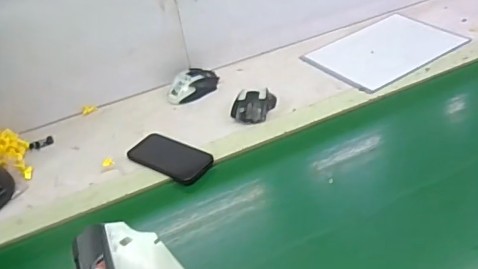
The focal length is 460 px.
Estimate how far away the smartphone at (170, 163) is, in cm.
80.7
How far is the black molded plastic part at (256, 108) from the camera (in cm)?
88.1
